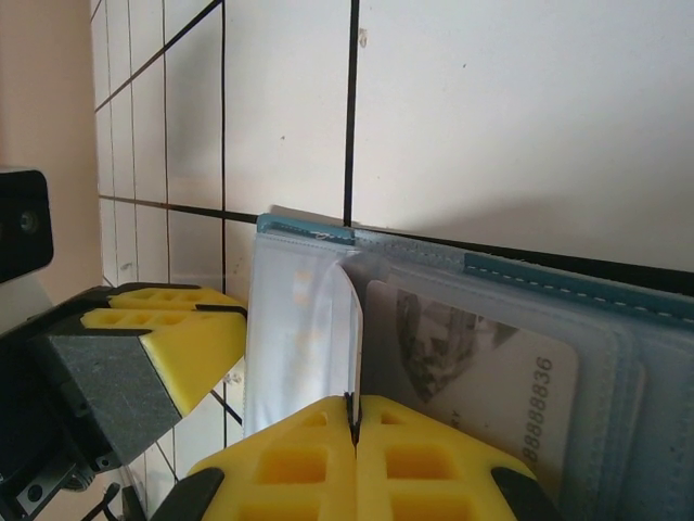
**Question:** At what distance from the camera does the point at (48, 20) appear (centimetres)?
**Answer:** about 52.5 centimetres

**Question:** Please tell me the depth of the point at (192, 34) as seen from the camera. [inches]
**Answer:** about 9.1 inches

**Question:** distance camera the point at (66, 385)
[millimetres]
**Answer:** about 161 millimetres

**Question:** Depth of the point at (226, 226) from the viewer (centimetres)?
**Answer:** about 21.0 centimetres

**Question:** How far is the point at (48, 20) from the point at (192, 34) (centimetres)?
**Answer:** about 44.6 centimetres

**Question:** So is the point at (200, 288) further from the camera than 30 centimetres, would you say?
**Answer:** no

